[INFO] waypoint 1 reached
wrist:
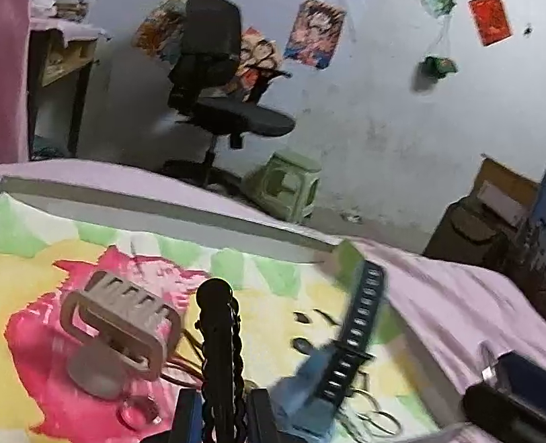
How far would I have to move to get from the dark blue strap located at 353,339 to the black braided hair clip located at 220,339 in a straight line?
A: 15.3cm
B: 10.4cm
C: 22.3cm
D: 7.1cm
B: 10.4cm
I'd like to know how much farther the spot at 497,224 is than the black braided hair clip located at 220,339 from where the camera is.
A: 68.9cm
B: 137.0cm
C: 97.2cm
B: 137.0cm
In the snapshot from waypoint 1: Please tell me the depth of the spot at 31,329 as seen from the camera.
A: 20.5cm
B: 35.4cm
A: 20.5cm
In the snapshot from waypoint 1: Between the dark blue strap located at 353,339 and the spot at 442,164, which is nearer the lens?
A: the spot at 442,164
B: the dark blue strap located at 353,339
B: the dark blue strap located at 353,339
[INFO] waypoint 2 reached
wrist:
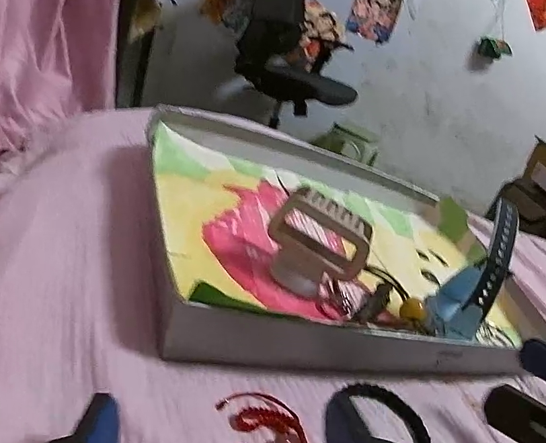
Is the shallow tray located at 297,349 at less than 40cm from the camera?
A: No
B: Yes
B: Yes
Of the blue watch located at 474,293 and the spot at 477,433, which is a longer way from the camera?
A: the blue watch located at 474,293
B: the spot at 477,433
A: the blue watch located at 474,293
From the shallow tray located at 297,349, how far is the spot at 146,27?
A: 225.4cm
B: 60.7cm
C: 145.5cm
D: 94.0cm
C: 145.5cm
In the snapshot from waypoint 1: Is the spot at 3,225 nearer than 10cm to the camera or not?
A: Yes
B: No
B: No
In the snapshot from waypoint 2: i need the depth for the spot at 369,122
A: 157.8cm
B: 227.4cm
B: 227.4cm
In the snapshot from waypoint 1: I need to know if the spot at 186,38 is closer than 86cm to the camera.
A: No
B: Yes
A: No
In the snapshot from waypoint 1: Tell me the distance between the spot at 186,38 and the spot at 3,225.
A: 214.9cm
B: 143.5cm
B: 143.5cm
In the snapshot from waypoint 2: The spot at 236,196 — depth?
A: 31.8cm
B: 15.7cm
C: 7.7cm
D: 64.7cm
A: 31.8cm
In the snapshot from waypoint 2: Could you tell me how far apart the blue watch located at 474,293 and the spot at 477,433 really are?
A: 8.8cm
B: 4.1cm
A: 8.8cm
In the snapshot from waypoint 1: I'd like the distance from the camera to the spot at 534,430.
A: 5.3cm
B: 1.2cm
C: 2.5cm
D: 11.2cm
D: 11.2cm
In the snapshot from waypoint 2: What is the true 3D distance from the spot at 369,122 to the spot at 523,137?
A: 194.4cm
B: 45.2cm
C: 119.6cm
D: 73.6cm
C: 119.6cm
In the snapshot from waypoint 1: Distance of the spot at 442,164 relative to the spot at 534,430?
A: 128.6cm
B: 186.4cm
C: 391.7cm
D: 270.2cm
D: 270.2cm
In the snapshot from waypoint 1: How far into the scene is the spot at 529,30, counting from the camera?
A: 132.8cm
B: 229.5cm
B: 229.5cm
